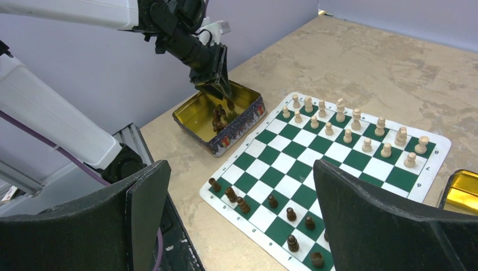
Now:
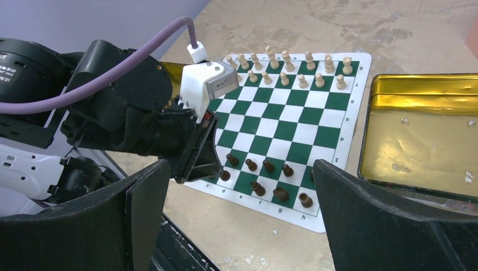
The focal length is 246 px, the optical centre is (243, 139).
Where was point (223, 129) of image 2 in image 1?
[270, 165]
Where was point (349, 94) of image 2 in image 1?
[416, 176]
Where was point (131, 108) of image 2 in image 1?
moved
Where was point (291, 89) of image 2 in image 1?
[352, 149]
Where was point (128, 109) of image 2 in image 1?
moved
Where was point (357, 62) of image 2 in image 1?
[433, 145]
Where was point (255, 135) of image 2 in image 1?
[302, 183]
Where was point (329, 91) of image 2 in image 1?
[394, 165]
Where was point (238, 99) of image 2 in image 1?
[292, 140]
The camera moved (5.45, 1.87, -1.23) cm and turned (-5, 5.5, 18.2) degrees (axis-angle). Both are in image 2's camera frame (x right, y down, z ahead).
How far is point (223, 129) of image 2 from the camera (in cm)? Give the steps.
Same point in image 1: (270, 165)
Lens distortion: small
Without the rotation = (270, 165) rotated by (5, -5.5, -18.2) degrees = (250, 138)
Disparity in x = 250 - 223 = 27 px
Pixels from centre = 250 - 243 = 7 px
Depth = (focal length × move right - pixels from centre × move ahead) / disparity = (246 × 5.45 - 7 × (-1.23)) / 27 = (1340.7 - (-8.61)) / 27 = 1349.31 / 27 = 50.0 cm
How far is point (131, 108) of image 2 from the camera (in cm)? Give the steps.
Same point in image 1: it moved, so can't triangulate
Estimated depth ≈ 19.3 cm
